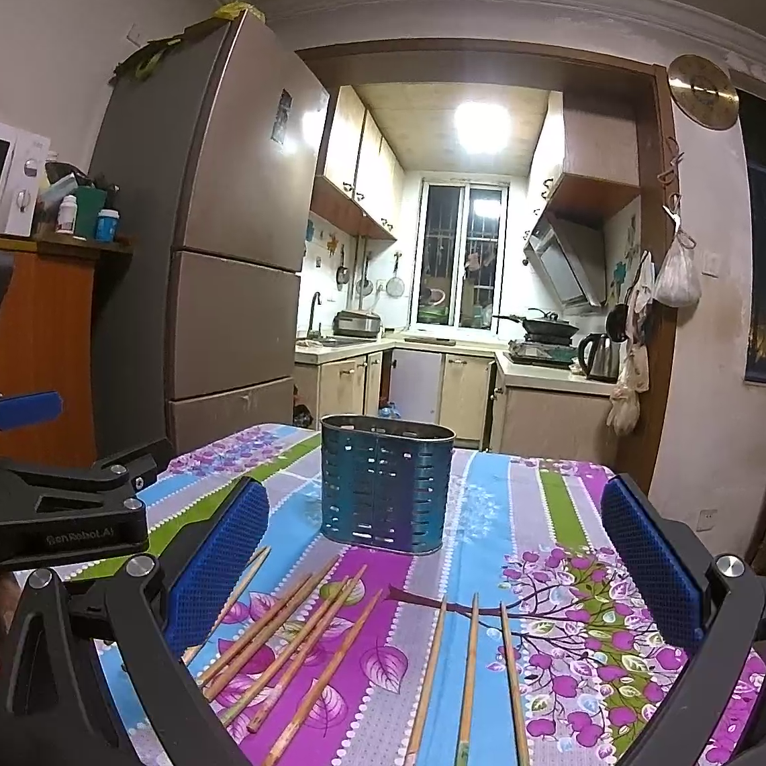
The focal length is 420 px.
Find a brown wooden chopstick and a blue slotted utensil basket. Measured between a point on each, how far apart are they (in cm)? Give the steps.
Brown wooden chopstick: pixel (311, 698), depth ≈ 20.2 cm
Blue slotted utensil basket: pixel (383, 468), depth ≈ 42.8 cm
Offset across the image ≈ 11.8 cm
Depth offset = 42.8 − 20.2 = 22.6 cm
Distance = √(offset across the image² + depth offset²) = √(11.8² + 22.6²) = 25.5 cm
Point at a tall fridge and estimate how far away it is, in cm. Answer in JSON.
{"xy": [207, 156], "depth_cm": 78.9}
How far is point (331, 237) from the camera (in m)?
3.04
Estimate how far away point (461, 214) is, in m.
3.58
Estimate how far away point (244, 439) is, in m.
0.77
